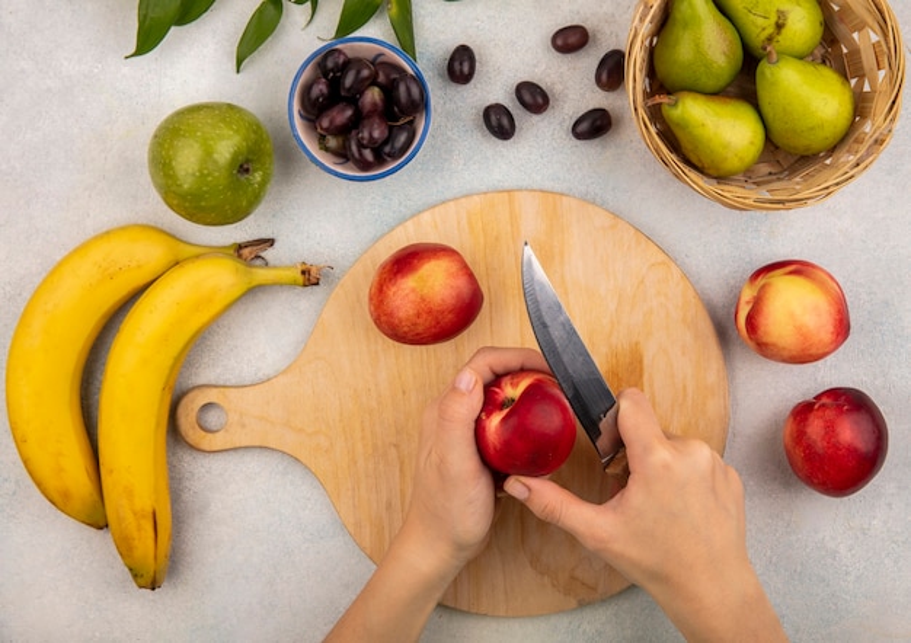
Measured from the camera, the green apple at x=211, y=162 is 72.9cm away.
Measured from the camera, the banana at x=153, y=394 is 76.0cm away.
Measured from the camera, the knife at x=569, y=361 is 70.1cm away.
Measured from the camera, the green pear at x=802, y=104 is 72.0cm away.
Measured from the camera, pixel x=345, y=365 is 77.7cm away.
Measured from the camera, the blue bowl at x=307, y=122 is 76.2cm away.
